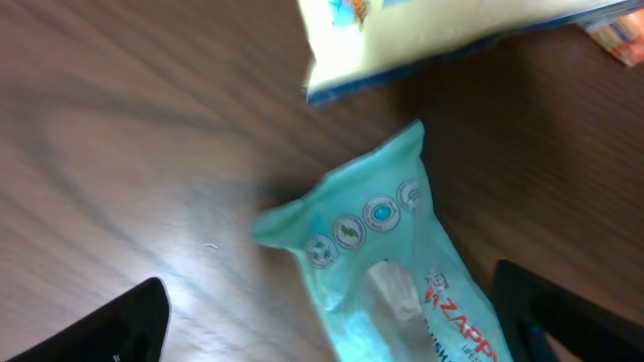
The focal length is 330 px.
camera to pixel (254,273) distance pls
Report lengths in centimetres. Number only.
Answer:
15.2
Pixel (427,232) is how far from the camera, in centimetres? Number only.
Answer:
15.0
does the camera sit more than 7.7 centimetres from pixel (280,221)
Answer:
Yes
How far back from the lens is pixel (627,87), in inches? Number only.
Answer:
6.7
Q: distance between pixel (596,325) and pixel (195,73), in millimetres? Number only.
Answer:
160
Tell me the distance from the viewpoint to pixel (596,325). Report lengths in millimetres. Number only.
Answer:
61
